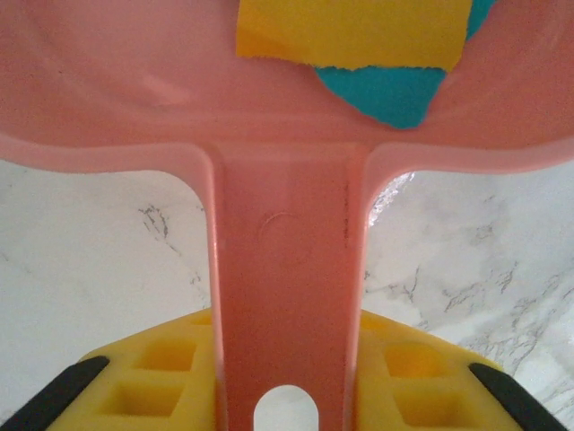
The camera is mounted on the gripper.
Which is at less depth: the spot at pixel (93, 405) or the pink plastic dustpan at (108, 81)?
The spot at pixel (93, 405).
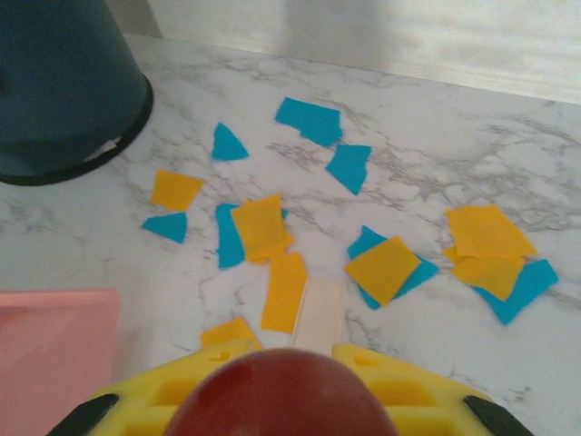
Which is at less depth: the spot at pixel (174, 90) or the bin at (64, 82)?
The bin at (64, 82).
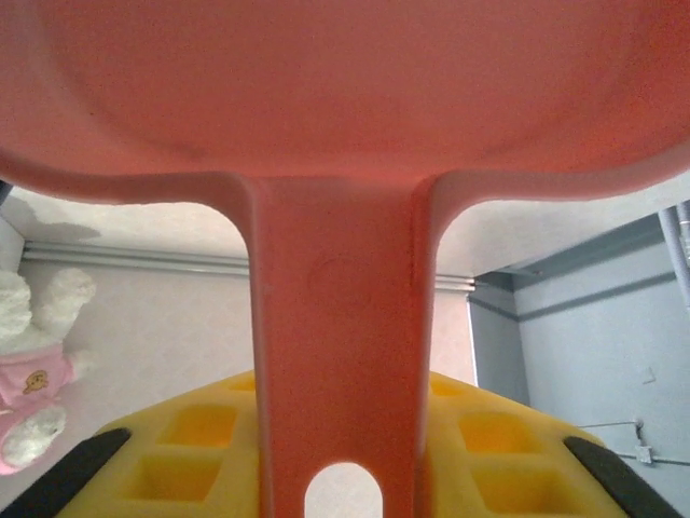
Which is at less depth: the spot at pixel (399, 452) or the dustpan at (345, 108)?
The spot at pixel (399, 452).
